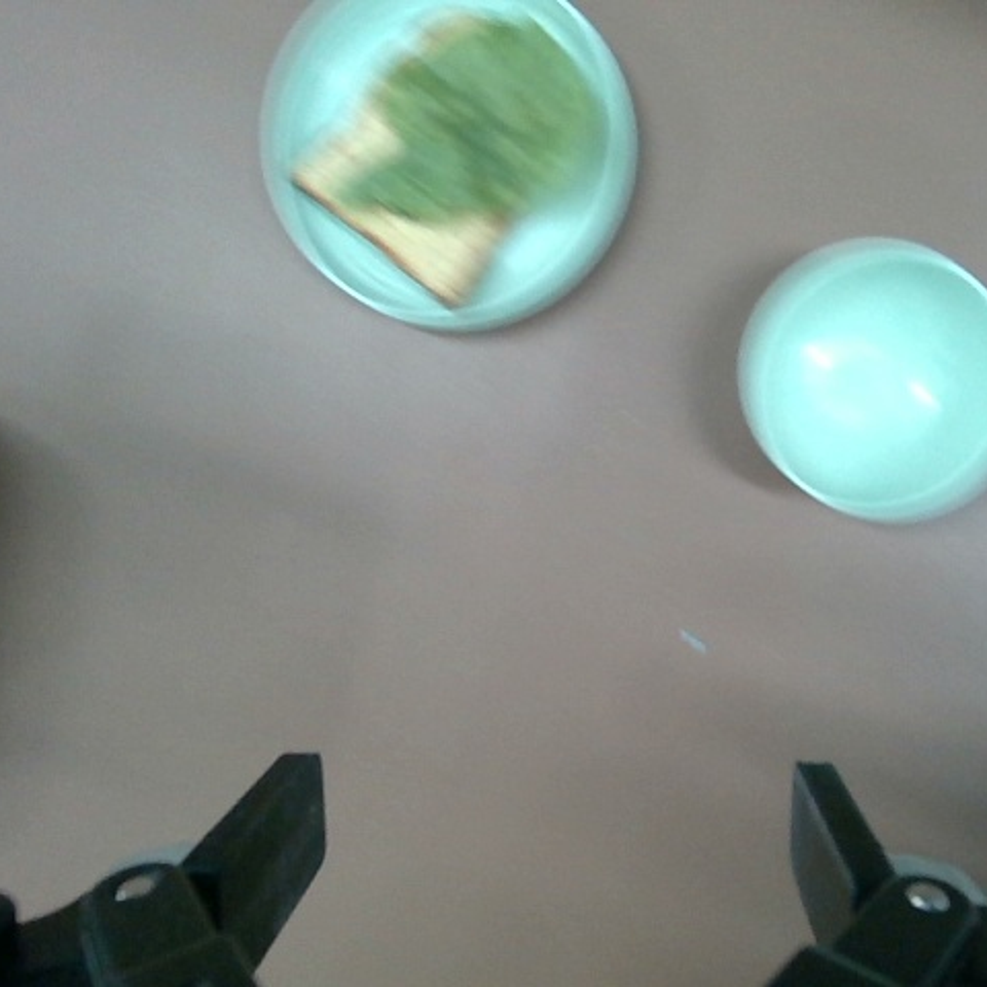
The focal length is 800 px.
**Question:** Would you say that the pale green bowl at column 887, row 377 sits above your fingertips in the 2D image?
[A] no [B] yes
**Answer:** B

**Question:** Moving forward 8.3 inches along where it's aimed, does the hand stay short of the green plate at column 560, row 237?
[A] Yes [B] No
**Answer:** A

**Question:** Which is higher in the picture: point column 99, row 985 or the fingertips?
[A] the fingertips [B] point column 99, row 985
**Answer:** A

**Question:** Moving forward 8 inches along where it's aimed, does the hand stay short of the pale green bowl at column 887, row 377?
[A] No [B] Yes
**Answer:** B

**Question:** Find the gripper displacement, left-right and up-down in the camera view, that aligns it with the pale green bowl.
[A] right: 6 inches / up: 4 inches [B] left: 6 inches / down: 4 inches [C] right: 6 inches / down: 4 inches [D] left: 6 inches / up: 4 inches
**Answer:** A

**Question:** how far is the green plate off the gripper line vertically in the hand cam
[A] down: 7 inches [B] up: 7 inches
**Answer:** B

